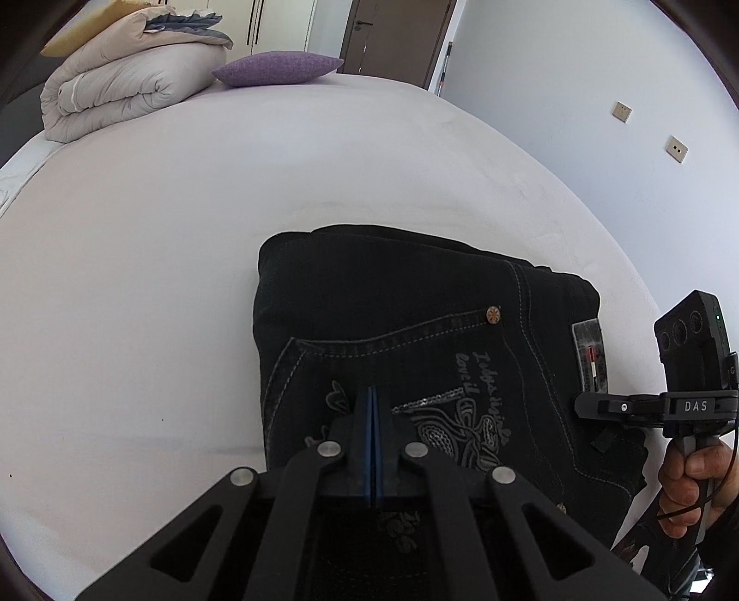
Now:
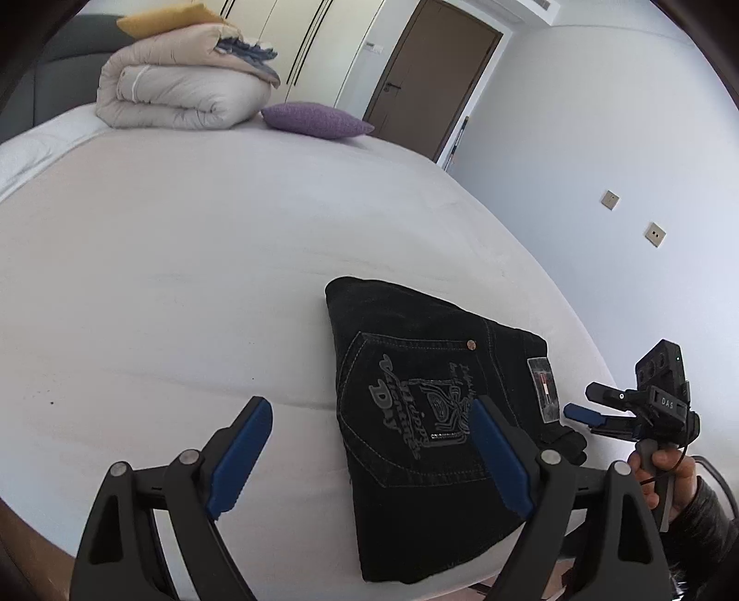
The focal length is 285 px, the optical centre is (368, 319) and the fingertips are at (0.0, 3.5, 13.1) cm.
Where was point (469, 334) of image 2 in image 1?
[489, 296]
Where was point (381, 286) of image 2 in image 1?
[340, 238]
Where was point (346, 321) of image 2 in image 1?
[271, 321]
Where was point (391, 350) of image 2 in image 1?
[347, 368]
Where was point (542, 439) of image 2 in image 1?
[595, 448]
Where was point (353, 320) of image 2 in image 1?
[282, 317]
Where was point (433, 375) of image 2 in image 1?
[426, 388]
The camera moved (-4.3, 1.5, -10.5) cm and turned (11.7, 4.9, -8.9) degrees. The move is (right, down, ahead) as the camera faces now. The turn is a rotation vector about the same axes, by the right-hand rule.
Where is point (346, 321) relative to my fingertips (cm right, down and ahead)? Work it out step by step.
Same point in image 1: (271, 321)
Lens distortion: small
With the camera's turn undone = (271, 321) rotated by (-11.7, -4.9, 8.9) degrees = (237, 363)
Shift in x = 237 − 346 = -109 px
Pixels from centre = 237 − 368 = -131 px
Depth = (focal length × move right − pixels from centre × move ahead) ÷ shift = (285 × (-4.3) − (-131) × (-10.5)) ÷ (-109) = (-1225.5 − 1375.5) ÷ (-109) = -2601 ÷ (-109) = 23.9 cm
Right of the camera = (x − centre x) × depth ÷ focal length = (346 − 368) × 23.9 ÷ 285 = -1.8 cm
Down from the camera = (y − centre y) × depth ÷ focal length = (321 − 319) × 23.9 ÷ 285 = 0.2 cm
Offset = (right, down, depth) − fingertips = (-1.8, 0.2, 23.9) − (0.0, 3.5, 13.1) = (-1.8, -3.3, 10.8) cm
Between the fingers? no
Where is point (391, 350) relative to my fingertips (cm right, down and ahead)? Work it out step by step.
Same point in image 1: (347, 368)
Lens distortion: small
With the camera's turn undone = (347, 368) rotated by (-11.7, -4.9, 8.9) degrees = (308, 426)
Shift in x = 308 − 391 = -83 px
Pixels from centre = 308 − 368 = -60 px
Depth = (focal length × move right − pixels from centre × move ahead) ÷ shift = (285 × (-4.3) − (-60) × (-10.5)) ÷ (-83) = (-1225.5 − 630) ÷ (-83) = -1855.5 ÷ (-83) = 22.4 cm
Right of the camera = (x − centre x) × depth ÷ focal length = (391 − 368) × 22.4 ÷ 285 = 1.8 cm
Down from the camera = (y − centre y) × depth ÷ focal length = (350 − 319) × 22.4 ÷ 285 = 2.4 cm
Offset = (right, down, depth) − fingertips = (1.8, 2.4, 22.4) − (0.0, 3.5, 13.1) = (1.8, -1.1, 9.3) cm
Between the fingers? no
